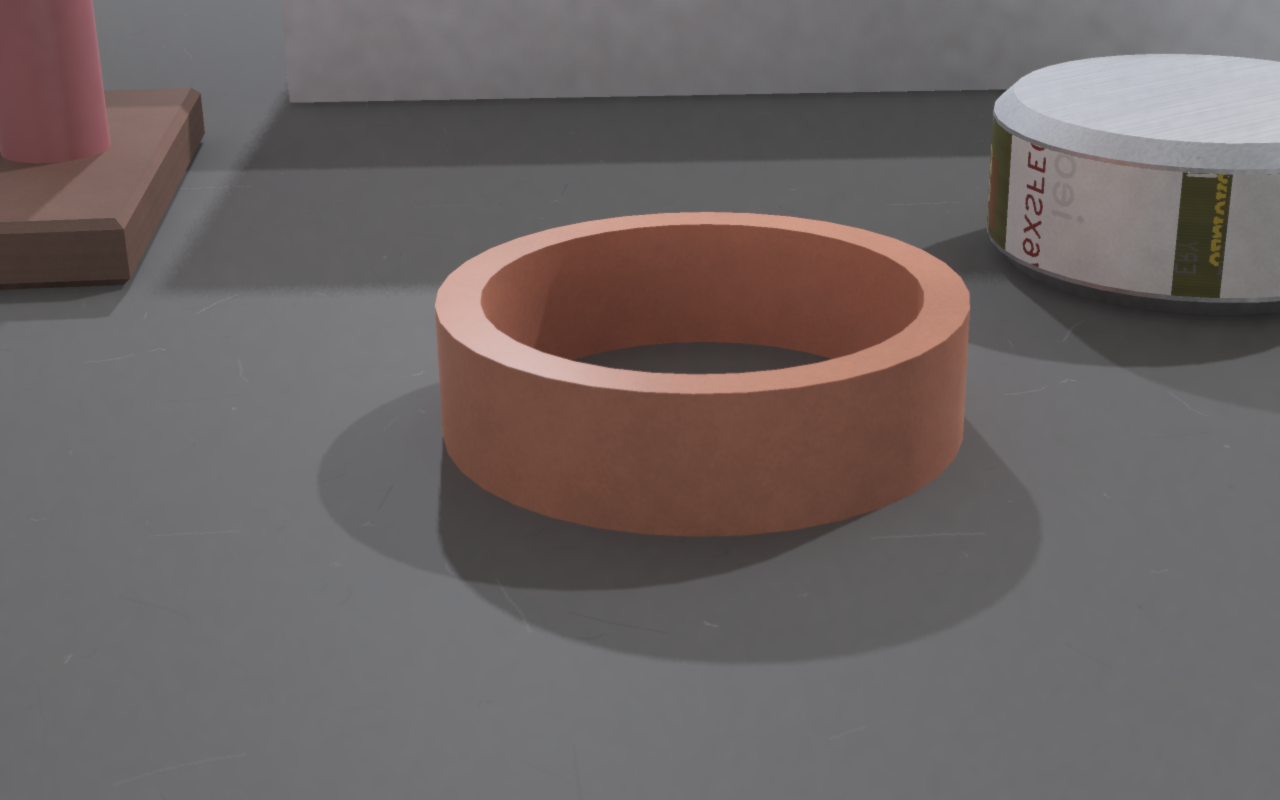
Ranking the point at (8, 139) and the point at (1244, 225) by depth, the farther comes out as the point at (8, 139).
The depth at the point at (1251, 245) is thirty-seven centimetres.
The distance from the camera to the point at (603, 244) comes out to thirty-six centimetres.
The distance from the point at (835, 531) to the point at (603, 244) is nine centimetres.
Looking through the camera, the point at (835, 531) is about thirty centimetres away.
The point at (624, 293) appears at a camera distance of thirty-seven centimetres.
